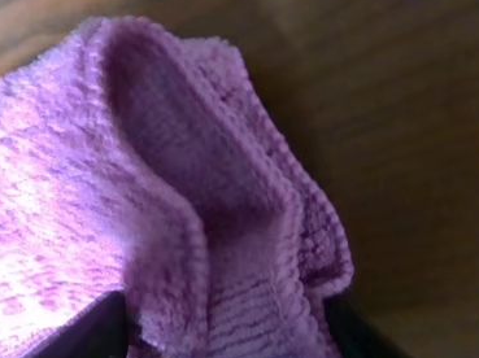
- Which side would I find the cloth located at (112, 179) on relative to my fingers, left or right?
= left
